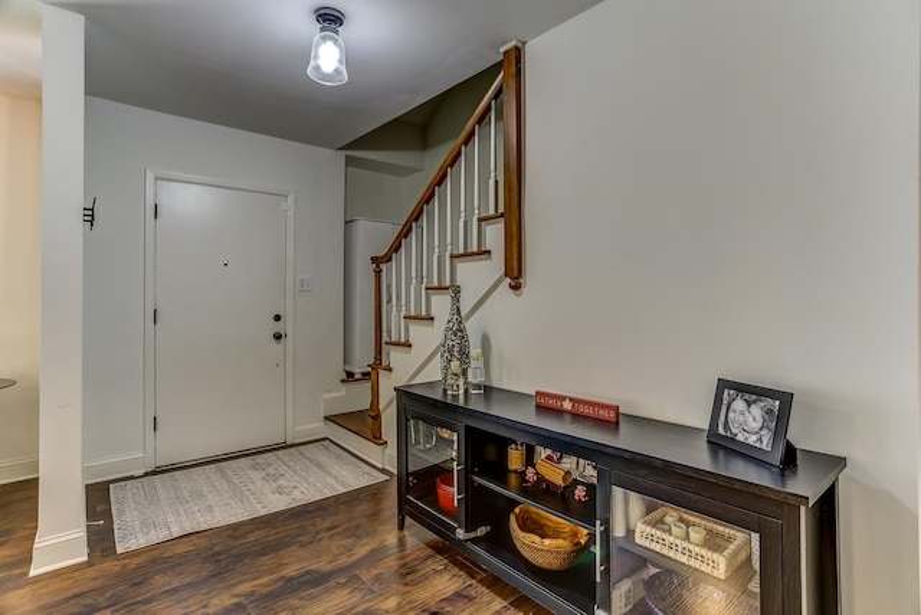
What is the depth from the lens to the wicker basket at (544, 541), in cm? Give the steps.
Opposite edges: (509, 515), (588, 548)
True size across the view ≈ 33.9 cm
Size in the image = √((588 - 509)² + (548 - 515)²) = 86 px
Focal length ≈ 480 px
Depth = focal length × true size / size in the image = 480 × 33.9 / 86 = 189.2 cm
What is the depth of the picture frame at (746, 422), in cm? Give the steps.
Opposite edges: (707, 434), (796, 452)
True size across the view ≈ 27.1 cm
Size in the image = √((796 - 707)² + (452 - 434)²) = 91 px
Depth = focal length × true size / size in the image = 480 × 27.1 / 91 = 142.9 cm
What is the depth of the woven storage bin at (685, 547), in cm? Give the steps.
Opposite edges: (641, 518), (745, 561)
True size across the view ≈ 32.4 cm
Size in the image = √((745 - 641)² + (561 - 518)²) = 113 px
Depth = focal length × true size / size in the image = 480 × 32.4 / 113 = 137.6 cm
